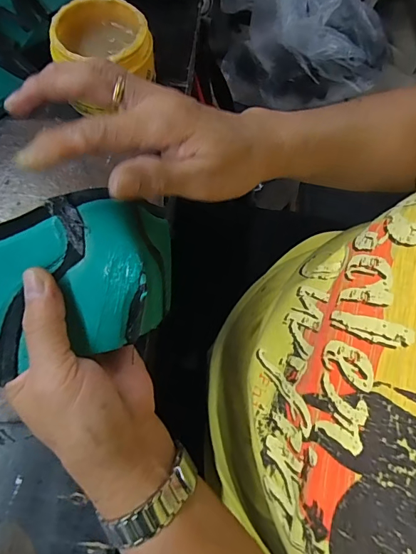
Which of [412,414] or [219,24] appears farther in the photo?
[219,24]

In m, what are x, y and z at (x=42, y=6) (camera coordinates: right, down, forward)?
(-0.173, -0.282, 0.389)

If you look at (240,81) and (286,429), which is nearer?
(286,429)

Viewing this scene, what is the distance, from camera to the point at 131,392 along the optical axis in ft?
0.818

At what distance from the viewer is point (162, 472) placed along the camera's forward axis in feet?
0.839

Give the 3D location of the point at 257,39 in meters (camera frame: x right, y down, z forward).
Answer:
(0.160, -0.766, 1.225)

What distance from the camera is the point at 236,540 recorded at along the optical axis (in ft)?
0.916

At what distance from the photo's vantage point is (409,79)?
141.1 centimetres

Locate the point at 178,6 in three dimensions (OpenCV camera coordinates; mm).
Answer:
(-38, -343, 476)

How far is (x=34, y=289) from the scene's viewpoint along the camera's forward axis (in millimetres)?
219

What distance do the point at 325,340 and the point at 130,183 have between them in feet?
0.491

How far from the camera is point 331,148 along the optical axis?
11.01 inches

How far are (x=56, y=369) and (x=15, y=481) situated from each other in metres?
0.154

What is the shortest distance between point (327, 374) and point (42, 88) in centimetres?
22.6

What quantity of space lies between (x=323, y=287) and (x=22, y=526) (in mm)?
265

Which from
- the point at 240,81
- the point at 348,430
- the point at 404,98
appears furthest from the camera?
the point at 240,81

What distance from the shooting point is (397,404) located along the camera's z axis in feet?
0.669

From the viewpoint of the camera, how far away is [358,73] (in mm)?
1301

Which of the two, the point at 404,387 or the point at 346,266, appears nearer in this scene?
the point at 404,387

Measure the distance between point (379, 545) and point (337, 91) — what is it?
1395 mm

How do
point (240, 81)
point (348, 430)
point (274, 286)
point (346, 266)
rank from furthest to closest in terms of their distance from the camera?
point (240, 81) → point (274, 286) → point (346, 266) → point (348, 430)

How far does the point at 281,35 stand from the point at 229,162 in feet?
3.995

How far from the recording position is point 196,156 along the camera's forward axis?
22.3cm
